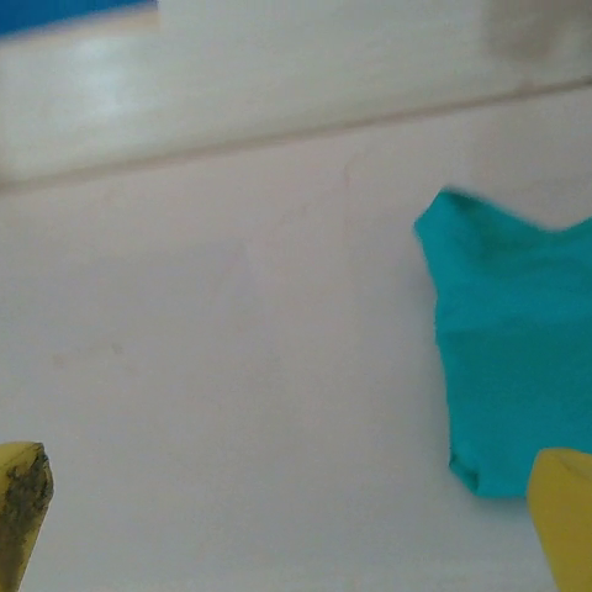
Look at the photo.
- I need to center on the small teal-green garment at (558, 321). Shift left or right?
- Right
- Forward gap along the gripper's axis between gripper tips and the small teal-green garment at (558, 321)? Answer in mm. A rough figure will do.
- Around 126 mm
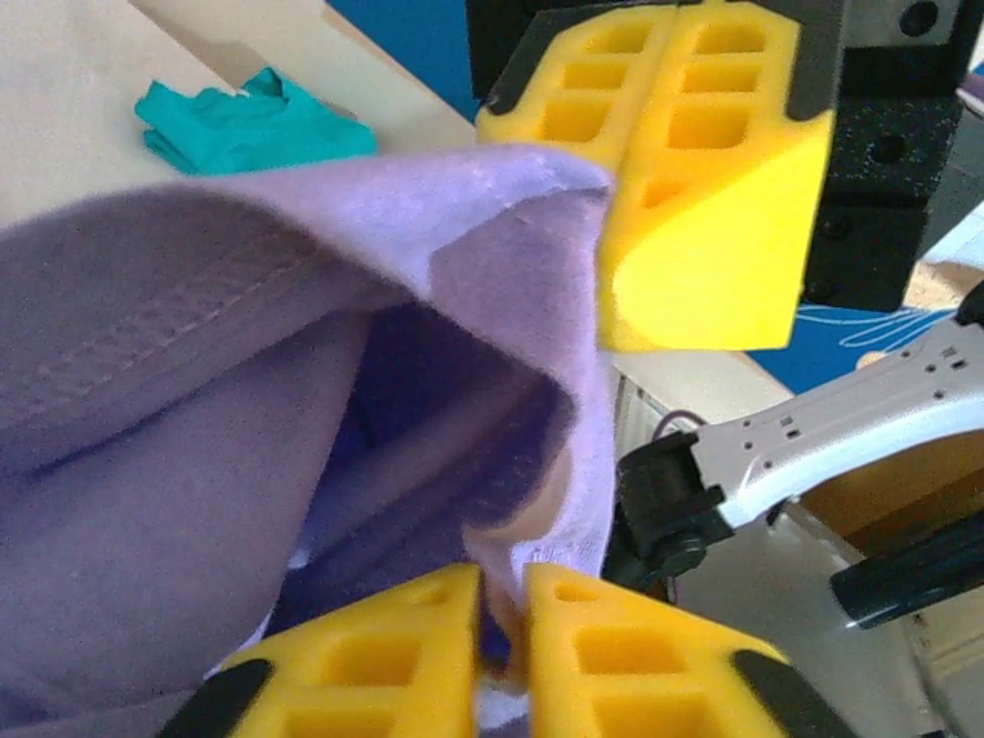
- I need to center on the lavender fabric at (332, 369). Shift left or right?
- Left
